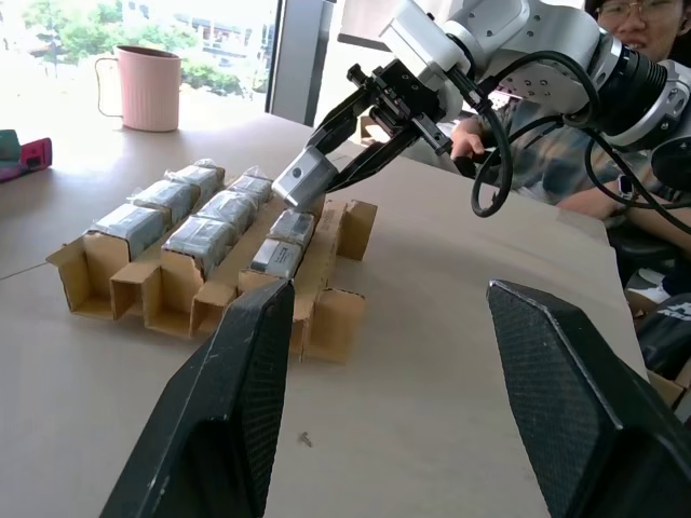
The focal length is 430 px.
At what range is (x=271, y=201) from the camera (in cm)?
33.9

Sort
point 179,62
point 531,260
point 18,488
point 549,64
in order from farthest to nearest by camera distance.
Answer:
point 179,62, point 531,260, point 549,64, point 18,488

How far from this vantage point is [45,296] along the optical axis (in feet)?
0.805

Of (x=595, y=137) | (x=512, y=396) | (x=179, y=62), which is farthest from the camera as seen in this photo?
(x=179, y=62)

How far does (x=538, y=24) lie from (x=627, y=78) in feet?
0.273

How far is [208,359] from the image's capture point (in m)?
0.068

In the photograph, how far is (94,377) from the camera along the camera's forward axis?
20.4 centimetres

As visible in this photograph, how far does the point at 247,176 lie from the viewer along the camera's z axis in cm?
34.4

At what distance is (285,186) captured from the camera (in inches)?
11.91

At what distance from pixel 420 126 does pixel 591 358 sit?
25.9cm

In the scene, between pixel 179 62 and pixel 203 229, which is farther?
pixel 179 62

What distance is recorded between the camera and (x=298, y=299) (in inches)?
9.33

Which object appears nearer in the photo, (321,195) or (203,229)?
(203,229)

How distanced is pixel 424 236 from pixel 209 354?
0.384m

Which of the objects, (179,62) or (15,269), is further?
(179,62)

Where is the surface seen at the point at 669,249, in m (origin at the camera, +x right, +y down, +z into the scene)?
(0.611, -0.022, 0.801)

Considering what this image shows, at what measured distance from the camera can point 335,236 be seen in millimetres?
304

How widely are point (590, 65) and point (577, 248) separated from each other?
0.834ft

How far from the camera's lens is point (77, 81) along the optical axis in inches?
20.82

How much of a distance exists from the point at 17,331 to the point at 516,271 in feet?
1.286

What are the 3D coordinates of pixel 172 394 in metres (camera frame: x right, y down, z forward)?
(-0.027, 0.021, 0.065)

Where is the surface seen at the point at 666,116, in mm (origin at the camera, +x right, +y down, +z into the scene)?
(240, -110, 318)

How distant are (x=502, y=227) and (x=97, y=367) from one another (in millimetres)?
445
